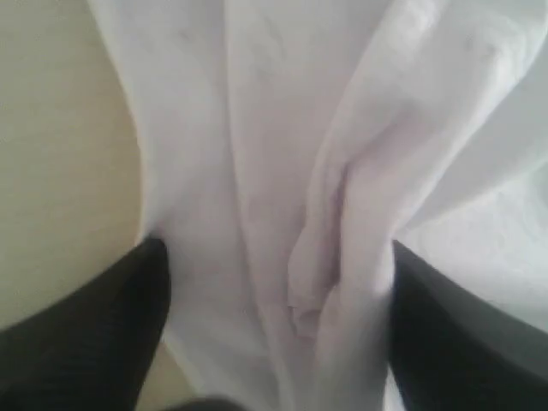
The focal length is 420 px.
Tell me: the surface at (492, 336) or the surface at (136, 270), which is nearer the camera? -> surface at (492, 336)
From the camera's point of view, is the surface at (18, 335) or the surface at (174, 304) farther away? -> surface at (174, 304)
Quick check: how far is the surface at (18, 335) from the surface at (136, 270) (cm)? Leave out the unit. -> 3.0
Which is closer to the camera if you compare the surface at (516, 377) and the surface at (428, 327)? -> surface at (516, 377)
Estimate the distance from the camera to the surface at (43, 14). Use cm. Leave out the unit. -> 8.7
